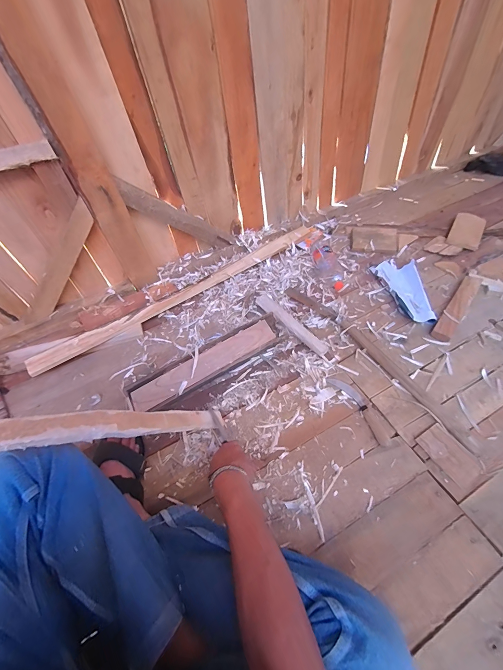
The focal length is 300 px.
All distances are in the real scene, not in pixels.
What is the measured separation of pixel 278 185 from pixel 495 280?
29.69 inches

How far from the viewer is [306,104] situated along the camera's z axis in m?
0.90

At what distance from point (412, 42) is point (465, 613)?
1457 mm

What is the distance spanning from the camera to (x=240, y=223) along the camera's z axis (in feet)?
3.48

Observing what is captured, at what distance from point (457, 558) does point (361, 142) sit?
47.81 inches

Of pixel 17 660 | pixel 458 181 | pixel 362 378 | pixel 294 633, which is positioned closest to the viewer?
pixel 294 633

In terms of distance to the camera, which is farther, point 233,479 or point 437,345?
point 437,345

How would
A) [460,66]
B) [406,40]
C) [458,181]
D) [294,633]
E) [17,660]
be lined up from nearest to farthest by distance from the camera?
[294,633] → [17,660] → [406,40] → [460,66] → [458,181]

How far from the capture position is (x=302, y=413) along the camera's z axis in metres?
0.71

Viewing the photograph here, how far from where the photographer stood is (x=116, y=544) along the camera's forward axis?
0.44 metres

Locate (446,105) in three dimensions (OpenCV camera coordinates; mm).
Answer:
(748, -882, 1150)

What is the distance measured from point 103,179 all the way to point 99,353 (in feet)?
1.48

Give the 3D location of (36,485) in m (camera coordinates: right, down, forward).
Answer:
(-0.300, 0.210, 0.417)

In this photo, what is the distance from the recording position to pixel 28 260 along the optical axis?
2.618 ft

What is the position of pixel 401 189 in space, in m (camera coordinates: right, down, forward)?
(0.634, -0.616, 1.264)

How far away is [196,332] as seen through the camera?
2.876 ft

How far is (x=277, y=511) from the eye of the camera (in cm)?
59.9

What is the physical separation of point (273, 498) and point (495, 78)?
178.2 cm

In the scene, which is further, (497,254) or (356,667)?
(497,254)

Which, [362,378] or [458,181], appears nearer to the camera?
[362,378]

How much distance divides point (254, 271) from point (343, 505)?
2.330ft

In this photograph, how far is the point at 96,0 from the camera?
57.0cm

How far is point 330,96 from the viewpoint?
914 millimetres
